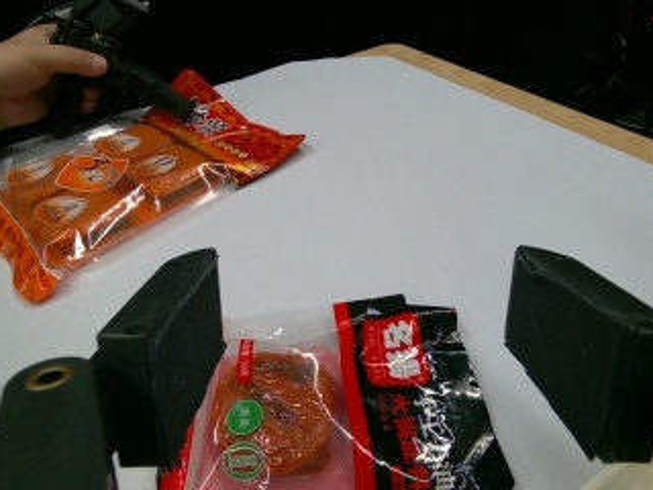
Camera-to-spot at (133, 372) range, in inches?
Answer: 2.6 inches.
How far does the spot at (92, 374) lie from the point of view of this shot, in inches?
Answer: 2.5 inches.
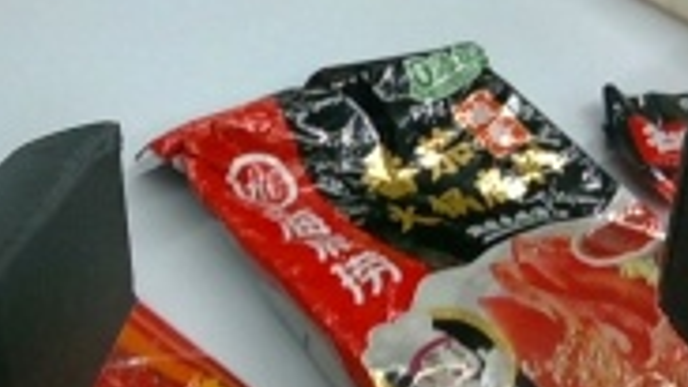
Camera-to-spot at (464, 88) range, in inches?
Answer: 13.3 inches.
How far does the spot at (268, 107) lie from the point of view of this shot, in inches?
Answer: 12.5 inches.
